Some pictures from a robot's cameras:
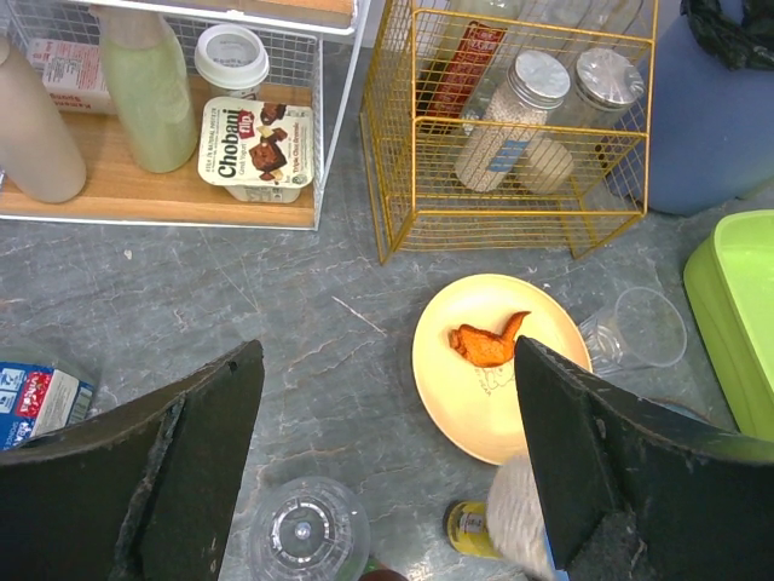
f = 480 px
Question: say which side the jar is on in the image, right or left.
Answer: right

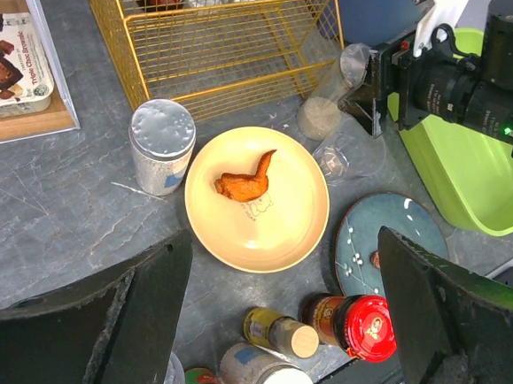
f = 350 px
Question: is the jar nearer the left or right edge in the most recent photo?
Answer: right

